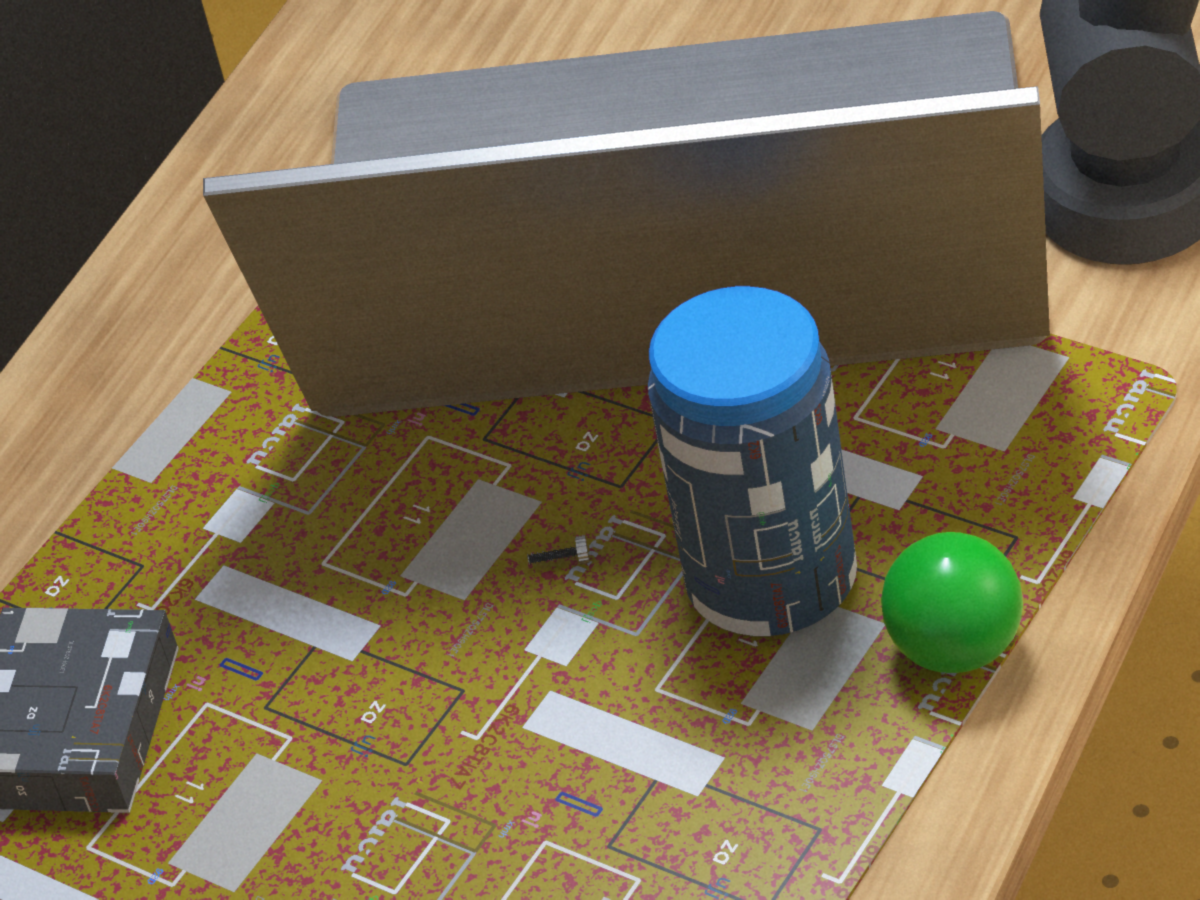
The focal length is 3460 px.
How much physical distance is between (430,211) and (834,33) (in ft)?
1.17

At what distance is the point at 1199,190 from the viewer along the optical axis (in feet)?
5.04

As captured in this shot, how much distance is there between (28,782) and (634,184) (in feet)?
1.14

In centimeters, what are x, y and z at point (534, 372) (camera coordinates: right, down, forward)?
(-2.9, -3.4, 152.8)

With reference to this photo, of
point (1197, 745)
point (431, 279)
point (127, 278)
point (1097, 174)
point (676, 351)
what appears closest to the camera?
point (676, 351)

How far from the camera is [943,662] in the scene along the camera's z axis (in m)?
1.38

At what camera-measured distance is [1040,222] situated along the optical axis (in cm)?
142.3

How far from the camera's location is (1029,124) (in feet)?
4.43

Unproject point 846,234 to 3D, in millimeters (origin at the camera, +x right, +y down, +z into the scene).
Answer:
(101, -89, 1424)

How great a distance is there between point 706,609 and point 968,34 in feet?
1.24

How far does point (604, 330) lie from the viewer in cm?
149.3

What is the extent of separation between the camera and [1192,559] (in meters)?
2.23

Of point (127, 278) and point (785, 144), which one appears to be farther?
point (127, 278)

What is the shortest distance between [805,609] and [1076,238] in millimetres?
247

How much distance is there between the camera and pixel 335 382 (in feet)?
5.01

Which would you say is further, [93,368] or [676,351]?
[93,368]

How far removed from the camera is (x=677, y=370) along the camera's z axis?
1.35 metres
